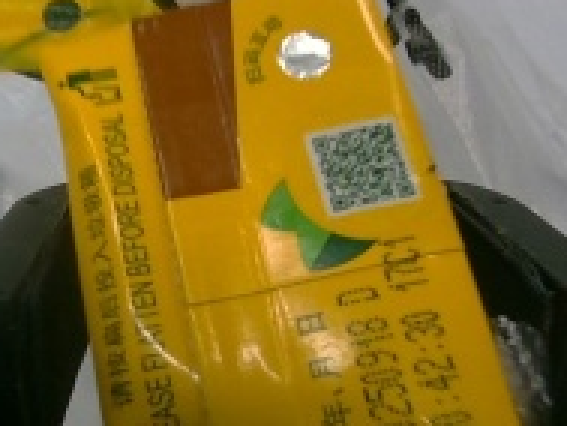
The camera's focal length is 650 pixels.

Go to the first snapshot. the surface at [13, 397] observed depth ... 6.9 cm
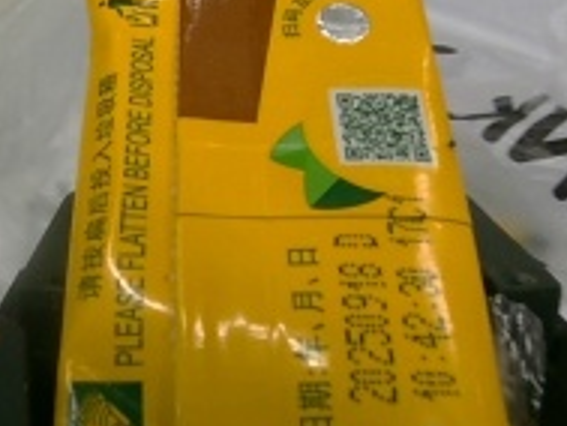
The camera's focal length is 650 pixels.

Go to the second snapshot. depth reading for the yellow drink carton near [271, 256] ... 7.3 cm
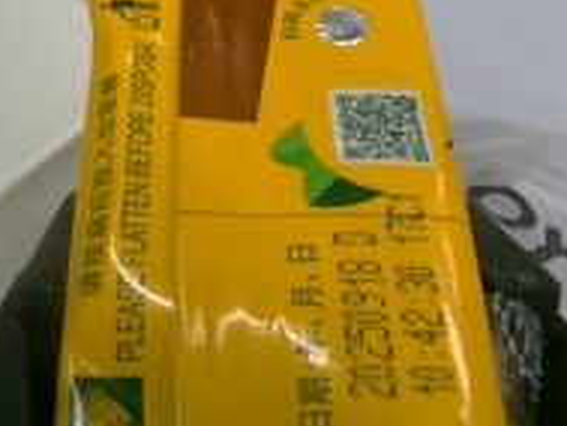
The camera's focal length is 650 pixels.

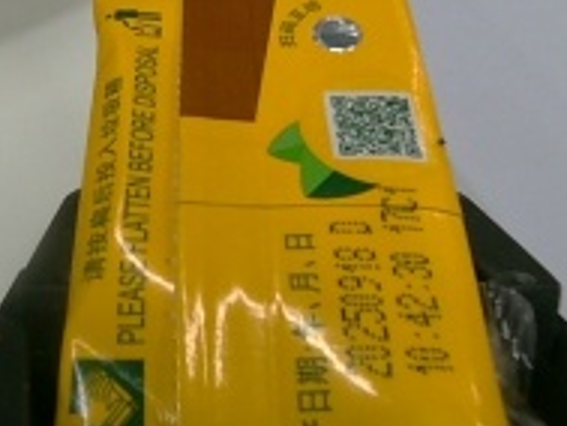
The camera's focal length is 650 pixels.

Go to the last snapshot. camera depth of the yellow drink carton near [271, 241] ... 7.5 cm
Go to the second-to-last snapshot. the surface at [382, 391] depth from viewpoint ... 6.7 cm
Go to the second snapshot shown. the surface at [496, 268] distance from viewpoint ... 8.2 cm
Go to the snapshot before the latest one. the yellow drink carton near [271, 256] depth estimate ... 7.3 cm
